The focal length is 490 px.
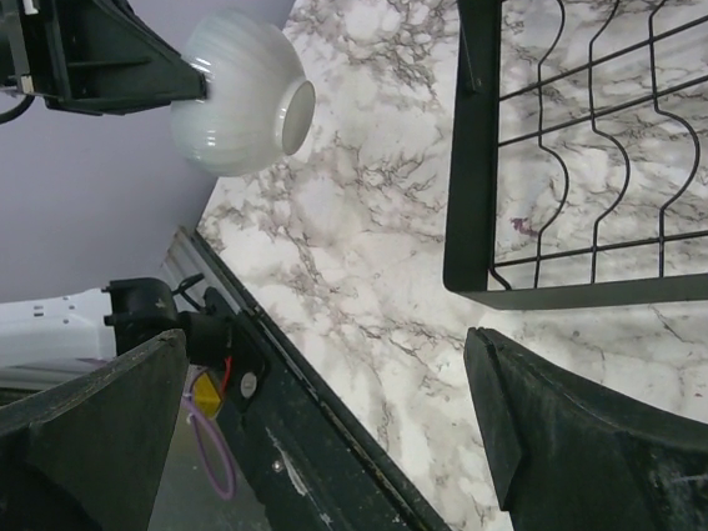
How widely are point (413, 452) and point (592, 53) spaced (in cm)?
32.2

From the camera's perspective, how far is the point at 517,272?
0.350 meters

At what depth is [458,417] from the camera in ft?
1.168

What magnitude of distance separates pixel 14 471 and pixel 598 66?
0.390 metres

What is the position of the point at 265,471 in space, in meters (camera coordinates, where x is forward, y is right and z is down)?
(0.499, -0.092, 0.213)

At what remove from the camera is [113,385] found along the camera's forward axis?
0.328ft

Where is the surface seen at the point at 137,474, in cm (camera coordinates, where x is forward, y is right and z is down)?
(11.1, -5.0, 4.8)

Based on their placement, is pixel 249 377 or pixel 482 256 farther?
pixel 249 377

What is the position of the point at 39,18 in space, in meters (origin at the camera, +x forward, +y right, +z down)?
(0.281, -0.182, -0.143)

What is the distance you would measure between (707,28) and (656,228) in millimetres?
126

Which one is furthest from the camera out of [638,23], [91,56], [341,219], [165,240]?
[165,240]

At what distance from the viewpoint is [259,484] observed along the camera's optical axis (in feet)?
1.641

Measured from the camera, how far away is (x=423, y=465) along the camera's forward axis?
36.7 centimetres

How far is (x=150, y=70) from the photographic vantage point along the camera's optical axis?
0.298 m

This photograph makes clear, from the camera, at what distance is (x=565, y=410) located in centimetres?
8.4

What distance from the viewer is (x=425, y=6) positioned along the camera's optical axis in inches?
19.57

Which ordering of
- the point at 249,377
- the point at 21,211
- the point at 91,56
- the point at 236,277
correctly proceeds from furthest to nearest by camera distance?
the point at 21,211
the point at 236,277
the point at 249,377
the point at 91,56

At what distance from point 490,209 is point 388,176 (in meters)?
0.150

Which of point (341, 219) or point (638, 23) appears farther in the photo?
point (341, 219)

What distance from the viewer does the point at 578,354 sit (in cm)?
30.6

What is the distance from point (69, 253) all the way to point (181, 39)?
1.195 ft

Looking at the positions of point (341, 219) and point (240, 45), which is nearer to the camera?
point (240, 45)

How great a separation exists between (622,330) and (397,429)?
18.7cm
